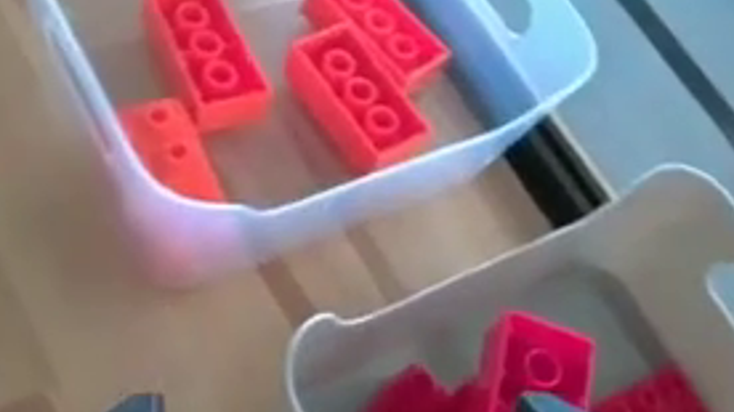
Determine whether point <445, 168> is located at a distance greater than 200 mm from the camera.
Answer: Yes
Depth ordering question: point <25, 299> in front of point <605, 136> relative to the camera?
Answer: Yes
distance from camera to point <456, 120> in mm?
Answer: 425 mm
Guess how far point <501, 344> is from the lens. [mm]
Answer: 289 mm
Give me the depth of point <480, 248>. [mm]
Answer: 393 mm
Give me the range from the camera to point <102, 232>. [mm]
Answer: 333 mm
